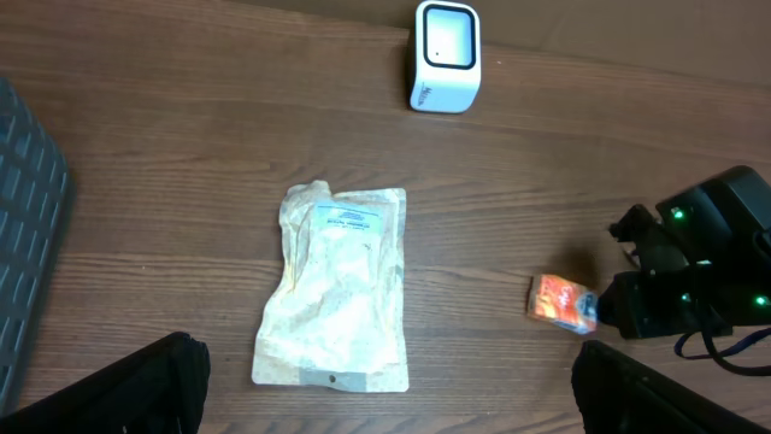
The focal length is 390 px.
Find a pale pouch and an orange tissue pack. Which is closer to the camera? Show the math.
Pale pouch: at (330, 335), depth ≈ 39.4 cm
Orange tissue pack: at (563, 303), depth ≈ 46.9 cm
Depths: 39.4 < 46.9
Answer: pale pouch
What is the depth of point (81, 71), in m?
0.47
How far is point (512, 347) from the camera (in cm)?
45.6
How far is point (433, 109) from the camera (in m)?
0.55
